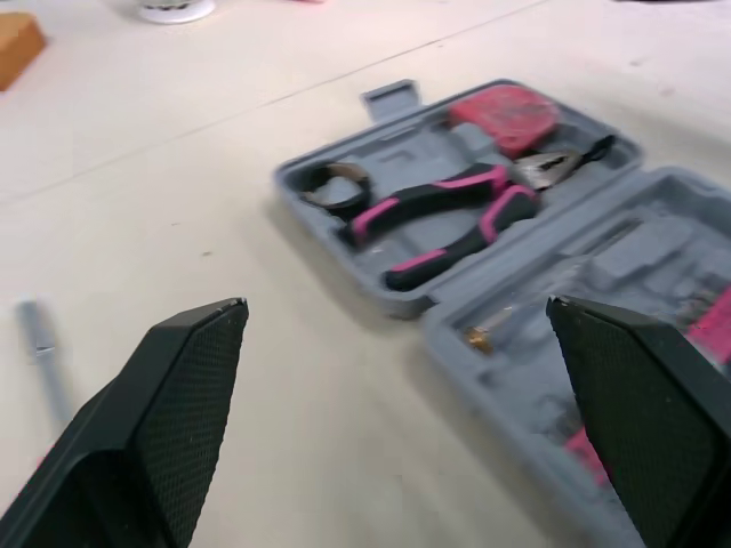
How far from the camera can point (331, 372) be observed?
0.620 feet

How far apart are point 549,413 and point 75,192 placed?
28.6cm

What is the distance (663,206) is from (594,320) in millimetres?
195

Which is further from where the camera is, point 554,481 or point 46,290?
point 46,290

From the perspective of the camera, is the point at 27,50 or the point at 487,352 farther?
the point at 27,50

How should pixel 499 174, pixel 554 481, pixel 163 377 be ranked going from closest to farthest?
pixel 163 377 → pixel 554 481 → pixel 499 174

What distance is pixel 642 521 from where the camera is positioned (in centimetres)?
7.2

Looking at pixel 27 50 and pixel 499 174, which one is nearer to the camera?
pixel 499 174

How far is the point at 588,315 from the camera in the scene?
0.09 m

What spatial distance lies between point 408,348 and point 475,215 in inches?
3.41

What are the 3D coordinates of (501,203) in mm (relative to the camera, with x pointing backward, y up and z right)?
(-236, 38, 72)

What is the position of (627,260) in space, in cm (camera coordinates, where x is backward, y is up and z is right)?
(-20.9, 0.7, 12.3)

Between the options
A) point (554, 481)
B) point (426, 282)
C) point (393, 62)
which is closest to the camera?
point (554, 481)

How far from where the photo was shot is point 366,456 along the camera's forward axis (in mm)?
168

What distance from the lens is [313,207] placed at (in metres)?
0.25

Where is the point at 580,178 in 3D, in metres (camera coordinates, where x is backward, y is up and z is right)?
(-0.251, 0.054, 0.121)

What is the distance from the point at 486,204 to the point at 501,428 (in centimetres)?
12.6

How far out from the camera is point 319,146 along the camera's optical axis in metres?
0.30

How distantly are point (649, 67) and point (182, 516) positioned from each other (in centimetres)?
44.5

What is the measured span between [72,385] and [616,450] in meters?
0.20

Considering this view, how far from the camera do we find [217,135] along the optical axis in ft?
1.03

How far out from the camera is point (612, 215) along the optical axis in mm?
227

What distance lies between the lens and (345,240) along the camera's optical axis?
0.23 metres
